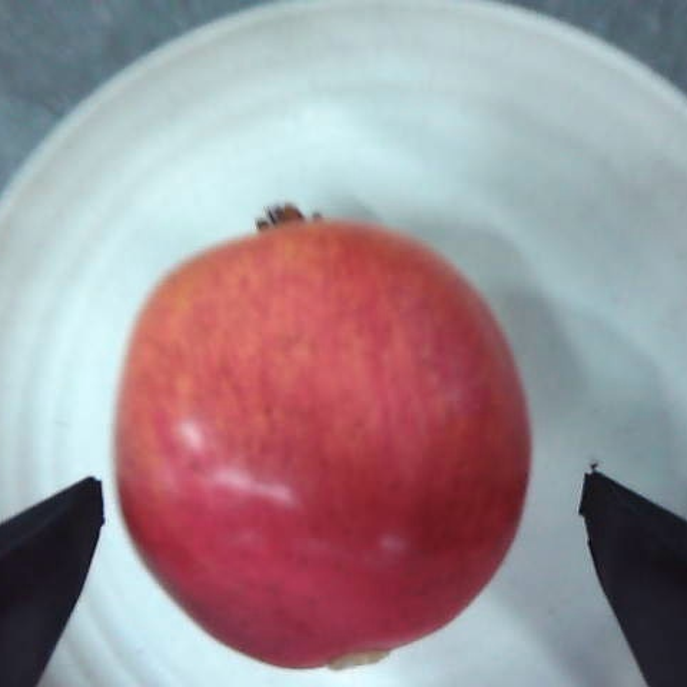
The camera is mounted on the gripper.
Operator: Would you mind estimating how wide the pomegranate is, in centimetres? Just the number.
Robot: 6.9
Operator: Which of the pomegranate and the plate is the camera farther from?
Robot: plate
